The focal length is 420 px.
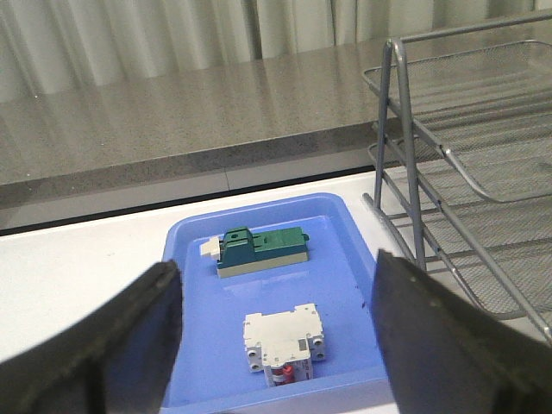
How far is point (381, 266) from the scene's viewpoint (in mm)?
112

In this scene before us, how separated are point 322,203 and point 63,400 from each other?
59.2 cm

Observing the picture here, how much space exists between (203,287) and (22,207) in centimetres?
38.8

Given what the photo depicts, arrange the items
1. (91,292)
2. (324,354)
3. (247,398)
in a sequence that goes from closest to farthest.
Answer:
(247,398) < (324,354) < (91,292)

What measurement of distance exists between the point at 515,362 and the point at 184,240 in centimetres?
59.0

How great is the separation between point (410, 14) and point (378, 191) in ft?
2.580

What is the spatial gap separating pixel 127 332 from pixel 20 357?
1.7cm

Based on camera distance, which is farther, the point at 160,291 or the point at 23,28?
the point at 23,28

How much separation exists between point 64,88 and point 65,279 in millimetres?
764

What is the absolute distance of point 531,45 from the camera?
0.627 meters

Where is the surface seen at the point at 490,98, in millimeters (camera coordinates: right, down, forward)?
(276, -115, 551)

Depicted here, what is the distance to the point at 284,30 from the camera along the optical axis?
1.193 m

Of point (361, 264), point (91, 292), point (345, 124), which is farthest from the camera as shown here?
point (345, 124)

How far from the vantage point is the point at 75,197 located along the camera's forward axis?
2.370 feet

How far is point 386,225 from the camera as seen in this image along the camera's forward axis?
58.1 centimetres

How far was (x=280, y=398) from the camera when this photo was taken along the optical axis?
366 millimetres

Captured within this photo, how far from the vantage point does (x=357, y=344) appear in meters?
0.437

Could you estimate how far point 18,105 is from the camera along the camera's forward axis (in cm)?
114.1

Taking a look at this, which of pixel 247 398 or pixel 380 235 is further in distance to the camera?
pixel 380 235

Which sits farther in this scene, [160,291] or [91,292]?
[91,292]

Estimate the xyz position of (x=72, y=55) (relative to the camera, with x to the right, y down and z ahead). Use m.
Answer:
(-0.557, -0.361, 1.165)

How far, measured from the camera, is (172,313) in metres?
0.102

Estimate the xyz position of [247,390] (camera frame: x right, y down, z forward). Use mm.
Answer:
(-29, 195, 410)
